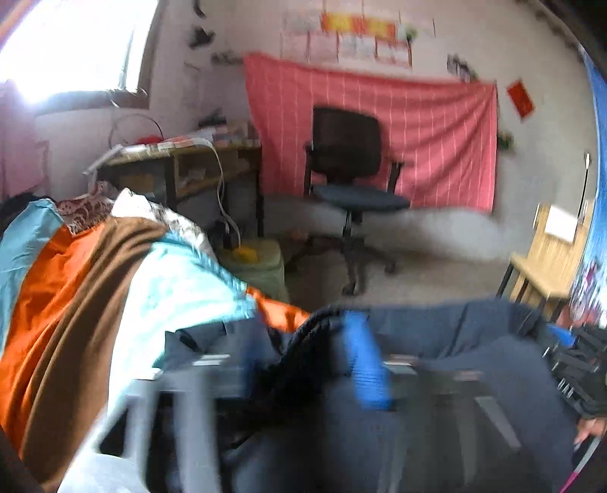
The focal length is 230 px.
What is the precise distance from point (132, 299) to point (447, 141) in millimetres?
1829

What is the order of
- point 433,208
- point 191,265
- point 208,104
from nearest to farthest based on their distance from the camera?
point 191,265, point 208,104, point 433,208

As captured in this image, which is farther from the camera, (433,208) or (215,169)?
(433,208)

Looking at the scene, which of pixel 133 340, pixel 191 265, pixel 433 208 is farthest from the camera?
pixel 433 208

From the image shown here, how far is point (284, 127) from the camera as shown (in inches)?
52.09

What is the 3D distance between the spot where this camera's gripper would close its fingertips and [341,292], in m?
1.097

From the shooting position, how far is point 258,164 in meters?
1.312

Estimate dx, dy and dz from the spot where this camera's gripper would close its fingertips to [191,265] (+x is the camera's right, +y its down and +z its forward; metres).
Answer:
(-0.164, -0.021, 0.175)

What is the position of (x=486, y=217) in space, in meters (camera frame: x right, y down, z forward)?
(1.490, -0.318, 1.456)

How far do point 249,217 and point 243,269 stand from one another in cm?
101.9

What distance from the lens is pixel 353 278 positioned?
1.182 metres

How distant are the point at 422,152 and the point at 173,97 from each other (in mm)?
1573

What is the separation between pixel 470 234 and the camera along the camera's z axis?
5.044 ft

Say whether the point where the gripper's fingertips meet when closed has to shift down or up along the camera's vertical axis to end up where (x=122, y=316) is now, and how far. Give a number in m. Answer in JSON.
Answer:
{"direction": "down", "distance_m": 0.036}

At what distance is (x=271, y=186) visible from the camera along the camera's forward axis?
1490 mm

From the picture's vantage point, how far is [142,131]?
0.711 meters

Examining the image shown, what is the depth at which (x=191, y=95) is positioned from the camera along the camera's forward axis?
978 mm

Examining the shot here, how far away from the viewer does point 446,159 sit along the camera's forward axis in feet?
4.336

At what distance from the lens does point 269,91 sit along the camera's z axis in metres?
1.213

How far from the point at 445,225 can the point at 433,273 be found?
433mm

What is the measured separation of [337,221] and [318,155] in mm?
540

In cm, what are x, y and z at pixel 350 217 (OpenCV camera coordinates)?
(25.9, -21.7, 129.6)

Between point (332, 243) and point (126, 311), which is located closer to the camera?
point (126, 311)

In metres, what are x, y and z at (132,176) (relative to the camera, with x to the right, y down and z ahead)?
(-0.510, -0.234, 0.520)

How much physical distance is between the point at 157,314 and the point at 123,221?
22.6 centimetres

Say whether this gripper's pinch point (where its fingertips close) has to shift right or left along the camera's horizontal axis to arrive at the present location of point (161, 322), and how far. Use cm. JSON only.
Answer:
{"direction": "left", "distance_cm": 15.8}

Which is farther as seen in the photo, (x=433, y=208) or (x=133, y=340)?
(x=433, y=208)
